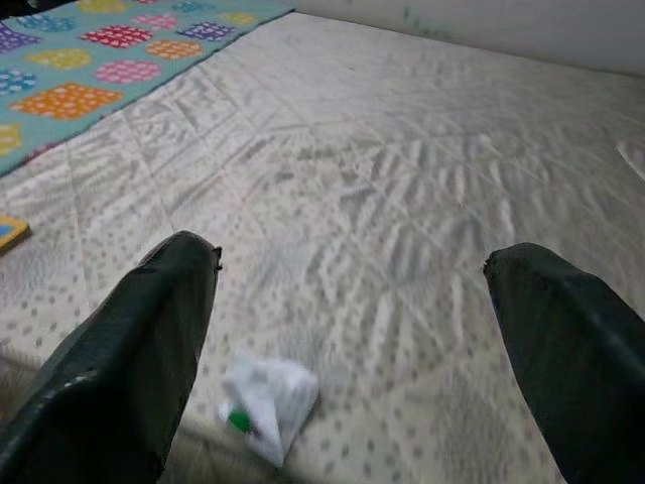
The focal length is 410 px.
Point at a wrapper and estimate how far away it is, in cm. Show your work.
Location: (264, 404)
Edges: (223, 380), (303, 423)
Size in the image = √((303 - 223)² + (423 - 380)²) = 91 px
True size ≈ 7.2 cm
Distance from the camera = focal length · true size / size in the image = 410 · 7.2 / 91 = 32.4 cm
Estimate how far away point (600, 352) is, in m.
0.063
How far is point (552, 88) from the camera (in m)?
1.039
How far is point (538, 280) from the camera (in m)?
0.080
